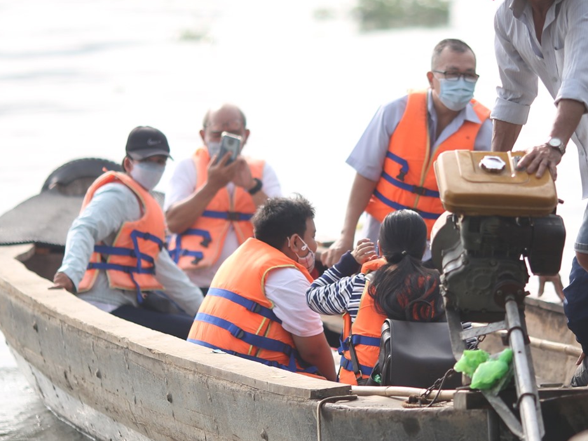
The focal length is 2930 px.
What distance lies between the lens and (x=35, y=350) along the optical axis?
44.3 ft

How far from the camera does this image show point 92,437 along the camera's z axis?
1343 centimetres

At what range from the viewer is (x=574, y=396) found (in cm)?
838

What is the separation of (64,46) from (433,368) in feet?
118

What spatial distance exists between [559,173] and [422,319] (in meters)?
14.2

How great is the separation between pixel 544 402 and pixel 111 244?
190 inches

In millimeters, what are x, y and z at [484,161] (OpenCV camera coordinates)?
(522, -163, 8012)

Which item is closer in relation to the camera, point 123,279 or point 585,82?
point 585,82

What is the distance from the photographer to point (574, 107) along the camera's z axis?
8504mm

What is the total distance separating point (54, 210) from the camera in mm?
15933

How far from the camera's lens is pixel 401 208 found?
499 inches

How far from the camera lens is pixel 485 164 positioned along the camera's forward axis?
8.00 metres

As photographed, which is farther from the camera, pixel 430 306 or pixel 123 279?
pixel 123 279

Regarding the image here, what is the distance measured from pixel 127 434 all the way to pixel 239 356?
166cm

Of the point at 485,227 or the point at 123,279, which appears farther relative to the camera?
the point at 123,279

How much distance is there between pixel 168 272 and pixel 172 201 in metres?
0.99

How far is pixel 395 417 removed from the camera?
896 centimetres

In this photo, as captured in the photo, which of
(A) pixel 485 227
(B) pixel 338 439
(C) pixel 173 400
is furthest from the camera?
(C) pixel 173 400

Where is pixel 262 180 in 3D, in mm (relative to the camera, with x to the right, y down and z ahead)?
(-153, -194, 14092)

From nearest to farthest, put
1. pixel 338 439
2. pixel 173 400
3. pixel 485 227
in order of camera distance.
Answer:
pixel 485 227 < pixel 338 439 < pixel 173 400

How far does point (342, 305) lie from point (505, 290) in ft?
8.35

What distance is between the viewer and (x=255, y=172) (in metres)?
14.0

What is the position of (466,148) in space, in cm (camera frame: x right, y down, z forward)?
(76, -32, 1291)
